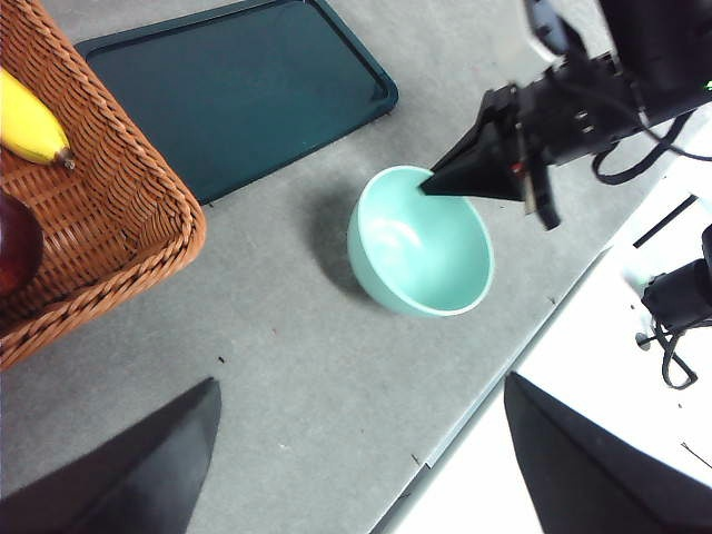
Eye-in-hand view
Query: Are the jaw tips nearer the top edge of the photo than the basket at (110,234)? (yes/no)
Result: no
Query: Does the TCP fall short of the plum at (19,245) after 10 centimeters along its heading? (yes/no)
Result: yes
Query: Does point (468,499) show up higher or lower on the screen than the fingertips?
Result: lower
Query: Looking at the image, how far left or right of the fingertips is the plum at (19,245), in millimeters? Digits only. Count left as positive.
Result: 189
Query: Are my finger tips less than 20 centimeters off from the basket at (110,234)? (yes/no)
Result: no
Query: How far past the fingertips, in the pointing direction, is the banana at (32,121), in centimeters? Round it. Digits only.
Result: 22
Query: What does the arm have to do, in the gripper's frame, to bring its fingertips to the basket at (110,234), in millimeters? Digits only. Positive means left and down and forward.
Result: [175, 29, 229]
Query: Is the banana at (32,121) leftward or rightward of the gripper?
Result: left
